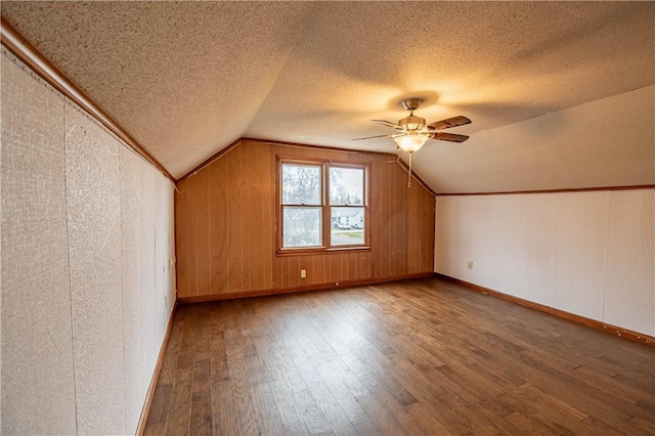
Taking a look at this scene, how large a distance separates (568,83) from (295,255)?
141 inches

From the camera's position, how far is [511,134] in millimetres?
3295

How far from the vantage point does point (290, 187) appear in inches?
175

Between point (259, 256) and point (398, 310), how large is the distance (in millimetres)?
2056

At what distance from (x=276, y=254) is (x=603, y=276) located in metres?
4.01

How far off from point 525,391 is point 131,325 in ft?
8.59

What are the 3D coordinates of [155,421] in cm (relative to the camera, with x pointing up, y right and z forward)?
(-124, -106, 178)

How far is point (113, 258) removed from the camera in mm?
1221

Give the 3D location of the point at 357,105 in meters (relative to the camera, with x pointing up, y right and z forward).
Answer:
(1.04, 0.28, 2.70)

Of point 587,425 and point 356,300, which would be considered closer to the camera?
point 587,425

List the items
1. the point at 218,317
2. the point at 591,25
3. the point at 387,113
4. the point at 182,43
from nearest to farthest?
the point at 182,43, the point at 591,25, the point at 387,113, the point at 218,317

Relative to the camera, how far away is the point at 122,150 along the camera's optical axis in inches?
54.4

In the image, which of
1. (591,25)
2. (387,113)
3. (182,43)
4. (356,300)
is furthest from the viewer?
(356,300)

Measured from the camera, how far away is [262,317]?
344 centimetres

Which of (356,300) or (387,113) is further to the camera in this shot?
(356,300)

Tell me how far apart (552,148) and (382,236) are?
265cm

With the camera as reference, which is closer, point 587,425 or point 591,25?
point 591,25

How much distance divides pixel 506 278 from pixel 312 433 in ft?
12.5

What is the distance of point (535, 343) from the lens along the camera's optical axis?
114 inches

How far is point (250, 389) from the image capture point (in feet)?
6.89

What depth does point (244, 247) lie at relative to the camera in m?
4.11

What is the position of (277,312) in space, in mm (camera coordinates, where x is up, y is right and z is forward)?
(-1176, -617, 3613)

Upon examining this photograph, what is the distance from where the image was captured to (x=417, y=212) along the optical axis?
541 cm
